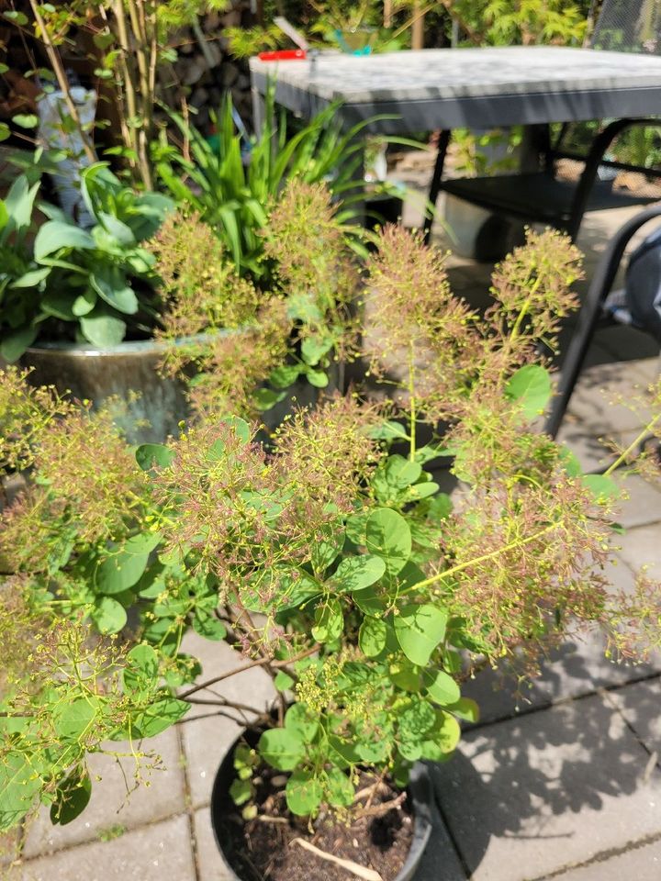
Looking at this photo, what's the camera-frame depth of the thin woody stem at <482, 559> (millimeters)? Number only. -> 645
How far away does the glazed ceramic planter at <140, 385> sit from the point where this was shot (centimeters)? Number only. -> 116.2
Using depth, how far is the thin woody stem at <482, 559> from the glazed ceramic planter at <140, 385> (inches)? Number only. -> 26.4
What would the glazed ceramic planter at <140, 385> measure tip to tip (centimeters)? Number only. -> 44.6
